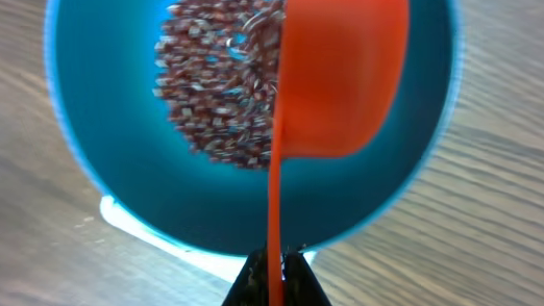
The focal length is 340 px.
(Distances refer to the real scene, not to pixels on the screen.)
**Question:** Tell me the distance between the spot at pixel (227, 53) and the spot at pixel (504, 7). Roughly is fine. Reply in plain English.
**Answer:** About 18 centimetres apart.

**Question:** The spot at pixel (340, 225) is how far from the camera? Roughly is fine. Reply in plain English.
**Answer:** Close to 14 centimetres.

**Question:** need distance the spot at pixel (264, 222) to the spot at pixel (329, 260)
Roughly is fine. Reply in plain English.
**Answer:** Around 10 centimetres, point to point.

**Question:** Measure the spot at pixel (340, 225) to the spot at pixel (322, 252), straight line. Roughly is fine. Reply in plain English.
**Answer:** 11 centimetres or so.

